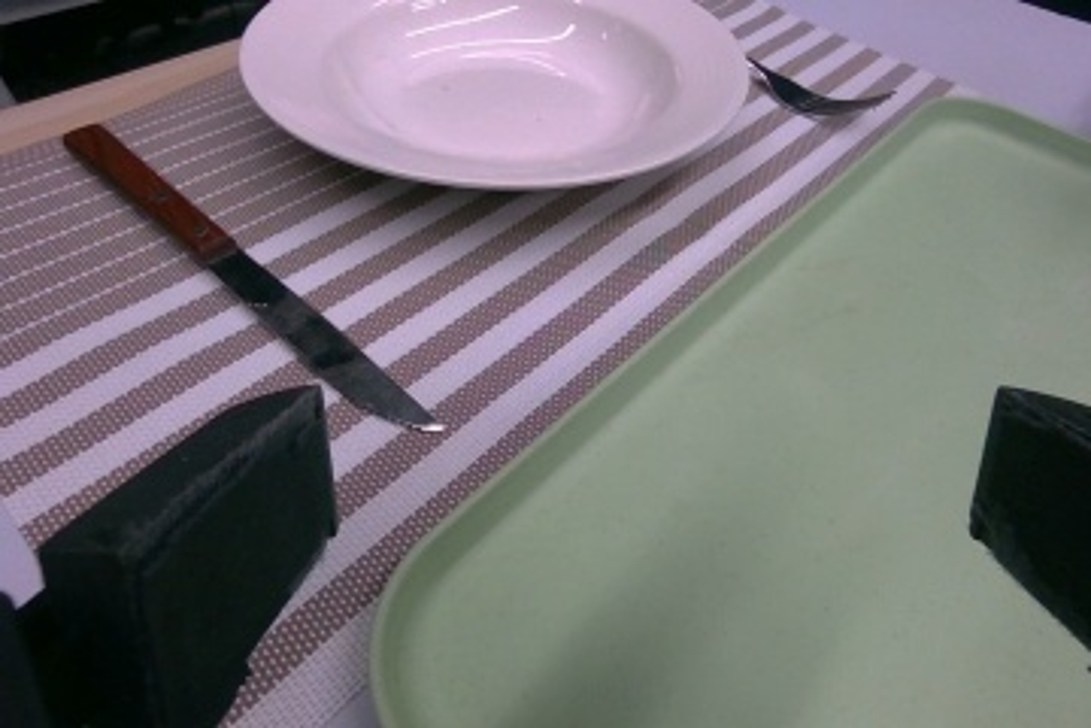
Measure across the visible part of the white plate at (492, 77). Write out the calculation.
True size ≈ 18.9 cm
Edges: (250, 94), (744, 94)
Apparent size = 744 − 250 = 494 px
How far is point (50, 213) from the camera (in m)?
0.239
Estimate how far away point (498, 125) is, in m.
0.286
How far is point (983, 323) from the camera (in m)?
0.241
